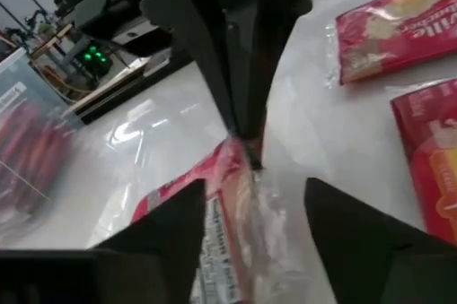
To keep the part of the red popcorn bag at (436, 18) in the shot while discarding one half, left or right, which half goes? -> left
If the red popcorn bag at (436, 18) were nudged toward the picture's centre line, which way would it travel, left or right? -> left
